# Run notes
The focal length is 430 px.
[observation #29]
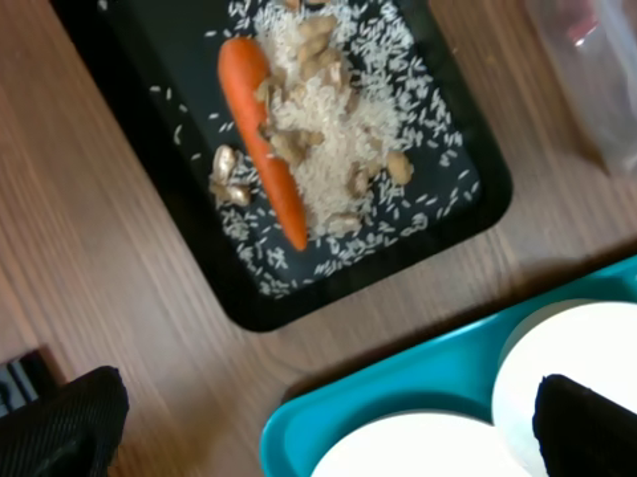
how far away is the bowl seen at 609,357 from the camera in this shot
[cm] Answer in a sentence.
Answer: The depth of the bowl seen at 609,357 is 22.8 cm.
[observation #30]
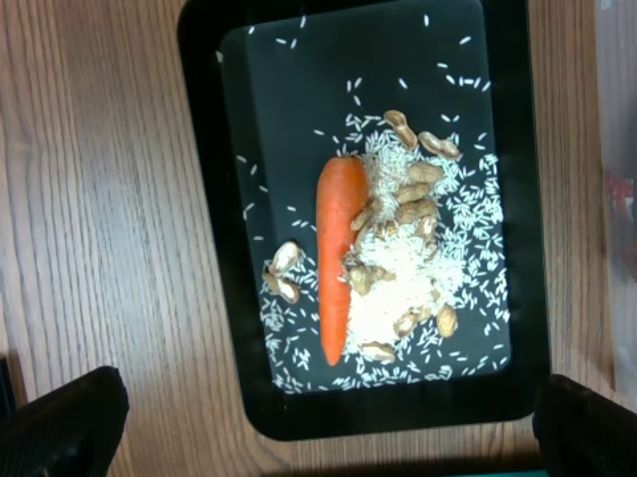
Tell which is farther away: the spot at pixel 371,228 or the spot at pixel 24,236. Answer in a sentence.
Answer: As for the spot at pixel 371,228 and the spot at pixel 24,236, the farther away is the spot at pixel 24,236.
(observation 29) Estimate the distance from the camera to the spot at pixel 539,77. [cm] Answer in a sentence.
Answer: The distance from the camera to the spot at pixel 539,77 is 25.1 cm.
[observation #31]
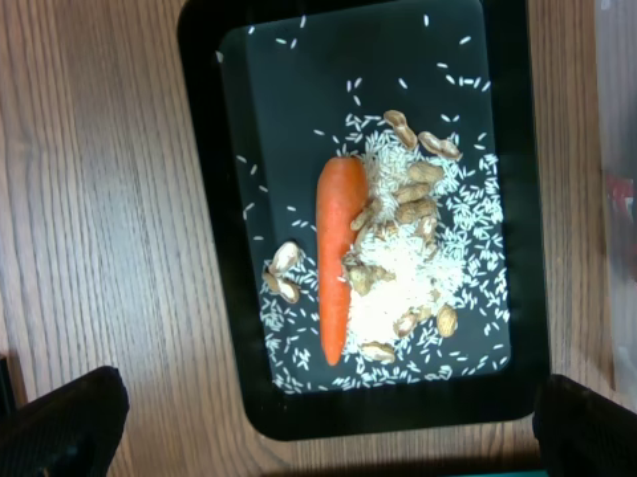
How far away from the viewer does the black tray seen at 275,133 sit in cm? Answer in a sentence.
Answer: From the lens, the black tray seen at 275,133 is about 27.8 cm away.
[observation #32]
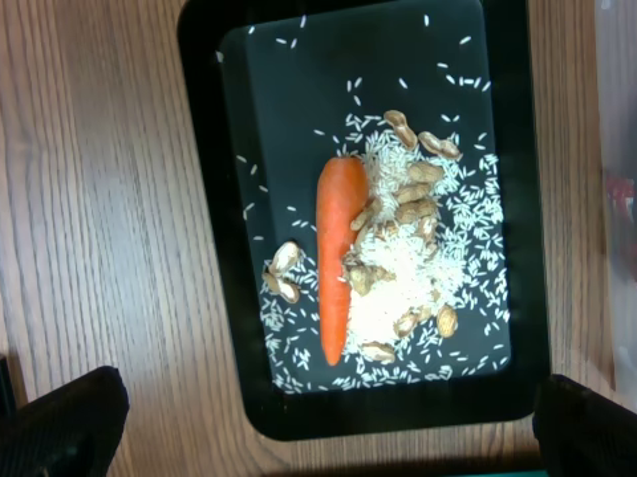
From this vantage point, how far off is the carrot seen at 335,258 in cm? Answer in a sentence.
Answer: The depth of the carrot seen at 335,258 is 26.3 cm.
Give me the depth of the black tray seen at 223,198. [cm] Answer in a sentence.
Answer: The black tray seen at 223,198 appears at a camera distance of 28.1 cm.
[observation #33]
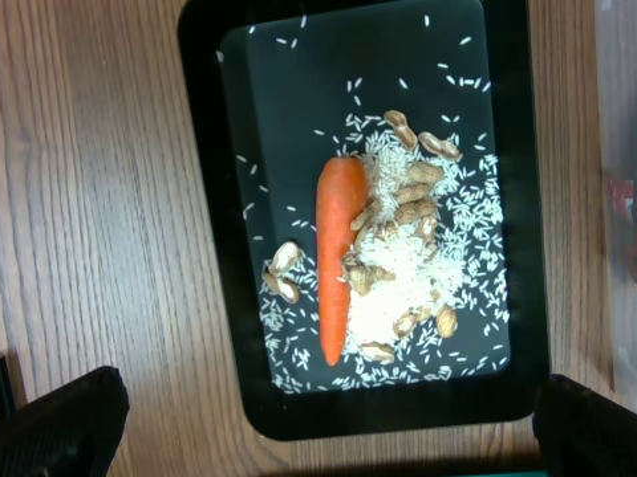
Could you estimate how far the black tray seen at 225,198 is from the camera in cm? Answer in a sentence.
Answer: The camera sees the black tray seen at 225,198 at a depth of 28.2 cm.
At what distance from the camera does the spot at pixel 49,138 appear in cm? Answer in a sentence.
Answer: The spot at pixel 49,138 appears at a camera distance of 29.4 cm.
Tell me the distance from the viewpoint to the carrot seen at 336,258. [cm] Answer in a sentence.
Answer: In this image, the depth of the carrot seen at 336,258 is roughly 26.3 cm.
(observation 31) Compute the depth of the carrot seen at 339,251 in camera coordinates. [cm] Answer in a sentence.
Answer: The estimated depth of the carrot seen at 339,251 from the camera is 26.1 cm.
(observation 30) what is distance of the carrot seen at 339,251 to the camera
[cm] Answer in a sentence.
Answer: The estimated depth of the carrot seen at 339,251 from the camera is 26.1 cm.
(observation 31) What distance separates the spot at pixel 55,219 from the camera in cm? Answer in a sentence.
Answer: The distance from the camera to the spot at pixel 55,219 comes out to 30.2 cm.
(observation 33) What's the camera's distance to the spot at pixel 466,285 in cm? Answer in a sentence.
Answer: The camera sees the spot at pixel 466,285 at a depth of 28.2 cm.
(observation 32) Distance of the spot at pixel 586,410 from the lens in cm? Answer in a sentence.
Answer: Seen from the camera, the spot at pixel 586,410 lies at a depth of 7.7 cm.
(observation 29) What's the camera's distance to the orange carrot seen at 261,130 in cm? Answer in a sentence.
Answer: The depth of the orange carrot seen at 261,130 is 25.7 cm.
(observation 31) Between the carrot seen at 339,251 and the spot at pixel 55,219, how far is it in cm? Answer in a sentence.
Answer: The spot at pixel 55,219 and the carrot seen at 339,251 sit about 20.0 cm from each other.
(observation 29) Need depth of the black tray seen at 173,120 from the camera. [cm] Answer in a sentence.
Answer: Seen from the camera, the black tray seen at 173,120 lies at a depth of 29.6 cm.
